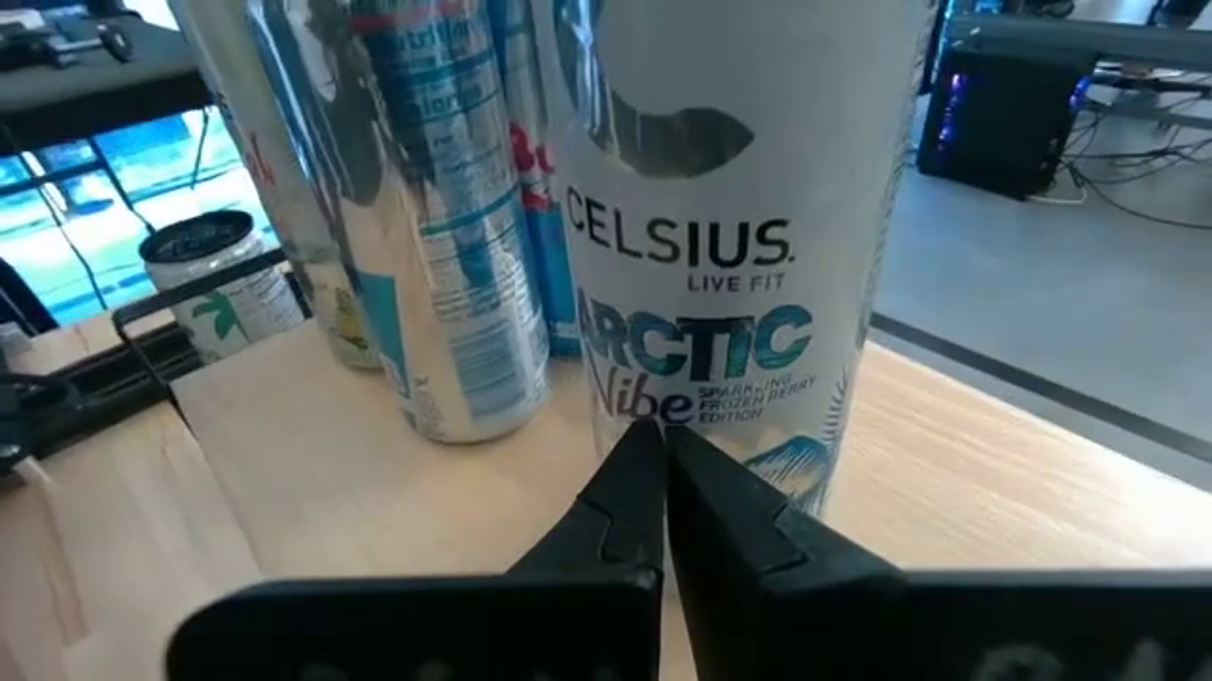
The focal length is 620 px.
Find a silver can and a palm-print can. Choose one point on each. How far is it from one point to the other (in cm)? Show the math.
Silver can: at (381, 67), depth ≈ 12.8 cm
Palm-print can: at (247, 311), depth ≈ 32.1 cm
Gap in the image plane ≈ 15.2 cm
Depth gap = 32.1 - 12.8 = 19.3 cm
Straight-line distance = √(gap in the image plane² + depth gap²) = √(15.2² + 19.3²) = 24.6 cm
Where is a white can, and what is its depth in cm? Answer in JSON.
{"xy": [730, 114], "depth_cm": 7.4}
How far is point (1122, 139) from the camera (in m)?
2.596
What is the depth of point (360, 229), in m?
0.147
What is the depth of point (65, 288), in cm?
223.3
